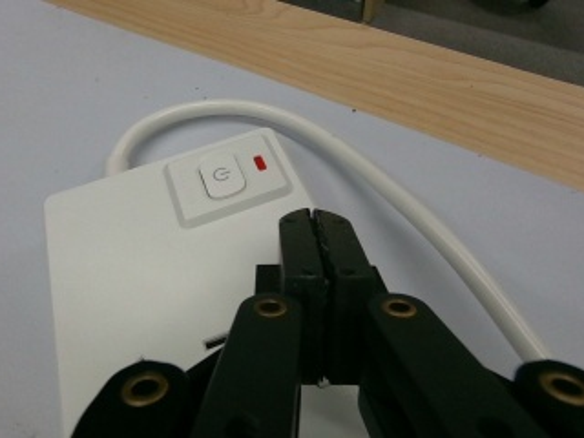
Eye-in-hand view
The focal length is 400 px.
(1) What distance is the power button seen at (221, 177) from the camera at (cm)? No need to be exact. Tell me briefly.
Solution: Approximately 13 centimetres.
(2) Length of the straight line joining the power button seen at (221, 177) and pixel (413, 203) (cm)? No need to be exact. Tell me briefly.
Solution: 6 centimetres or so.
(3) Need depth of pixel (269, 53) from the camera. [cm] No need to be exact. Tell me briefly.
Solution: 25 centimetres or so.
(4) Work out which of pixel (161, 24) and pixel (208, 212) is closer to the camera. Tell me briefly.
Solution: Going with pixel (208, 212).
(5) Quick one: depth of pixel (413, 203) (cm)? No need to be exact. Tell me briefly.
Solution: About 13 centimetres from the camera.
